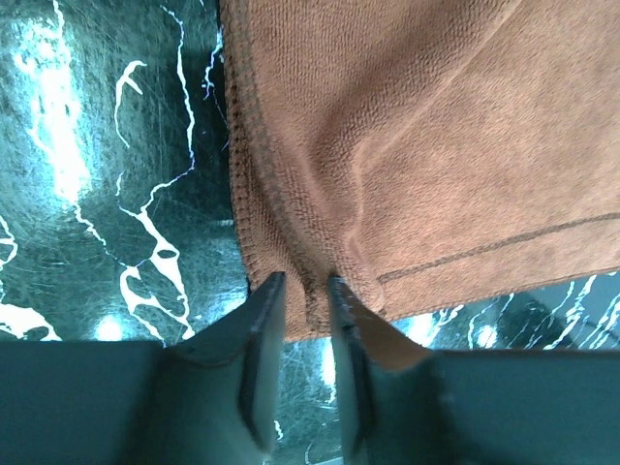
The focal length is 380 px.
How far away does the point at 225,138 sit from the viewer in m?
0.135

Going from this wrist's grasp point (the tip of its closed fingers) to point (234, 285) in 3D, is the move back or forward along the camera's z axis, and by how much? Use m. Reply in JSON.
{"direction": "forward", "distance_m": 0.021}

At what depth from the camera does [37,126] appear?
0.115m

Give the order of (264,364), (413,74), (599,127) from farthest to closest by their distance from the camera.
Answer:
1. (599,127)
2. (413,74)
3. (264,364)

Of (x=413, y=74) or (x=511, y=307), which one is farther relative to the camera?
(x=511, y=307)

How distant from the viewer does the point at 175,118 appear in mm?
126

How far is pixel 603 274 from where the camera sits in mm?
273

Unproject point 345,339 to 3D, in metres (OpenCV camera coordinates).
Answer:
(0.008, 0.023, 0.084)

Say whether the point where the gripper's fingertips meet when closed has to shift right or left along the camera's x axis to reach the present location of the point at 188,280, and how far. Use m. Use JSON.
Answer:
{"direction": "left", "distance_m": 0.051}

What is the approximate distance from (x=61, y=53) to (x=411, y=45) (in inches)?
4.24

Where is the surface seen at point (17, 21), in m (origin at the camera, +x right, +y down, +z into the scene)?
(-0.079, -0.058, 0.101)

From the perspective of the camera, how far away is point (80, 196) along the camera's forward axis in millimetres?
129

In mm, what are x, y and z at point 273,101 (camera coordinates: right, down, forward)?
(-13, -45, 126)

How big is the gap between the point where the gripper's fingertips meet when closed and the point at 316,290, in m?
0.005

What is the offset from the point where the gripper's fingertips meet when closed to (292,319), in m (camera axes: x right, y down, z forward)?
(-0.007, 0.018, 0.020)

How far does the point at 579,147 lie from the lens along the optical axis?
18.6 cm

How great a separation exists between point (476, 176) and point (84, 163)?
16.0 cm

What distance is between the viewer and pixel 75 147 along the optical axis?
0.396 feet

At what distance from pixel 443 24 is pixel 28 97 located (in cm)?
13.1

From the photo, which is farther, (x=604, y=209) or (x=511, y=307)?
(x=511, y=307)

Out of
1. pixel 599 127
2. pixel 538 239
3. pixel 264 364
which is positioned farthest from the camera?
pixel 538 239

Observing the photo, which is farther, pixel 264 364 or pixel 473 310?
pixel 473 310

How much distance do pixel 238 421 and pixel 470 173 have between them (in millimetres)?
153

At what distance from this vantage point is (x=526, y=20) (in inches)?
5.49

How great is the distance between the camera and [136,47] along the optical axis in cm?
11.2

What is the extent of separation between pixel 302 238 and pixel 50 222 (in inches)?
3.48
